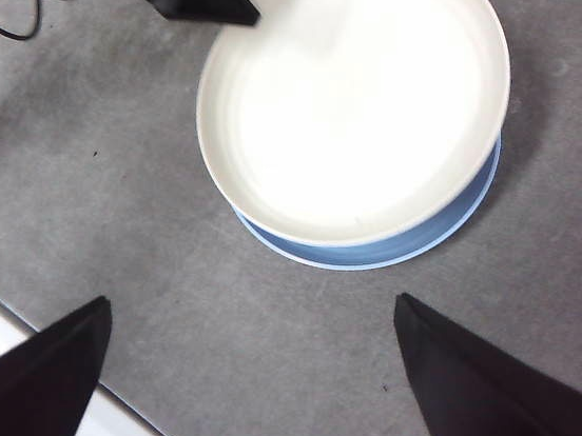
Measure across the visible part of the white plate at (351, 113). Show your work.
Physical span ≈ 19.9 cm
Edges: (198, 95), (507, 95)
Span in the image = 507 − 198 = 309 px
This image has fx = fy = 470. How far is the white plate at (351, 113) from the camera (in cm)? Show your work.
Distance from the camera = focal length × physical span / span in the image = 470 × 19.9 / 309 = 30.3 cm
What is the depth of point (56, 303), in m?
0.393
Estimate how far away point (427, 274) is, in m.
0.321
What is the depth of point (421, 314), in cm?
10.7
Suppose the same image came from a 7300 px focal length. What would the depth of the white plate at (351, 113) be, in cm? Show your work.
Distance from the camera = focal length × physical span / span in the image = 7300 × 19.9 / 309 = 470.1 cm
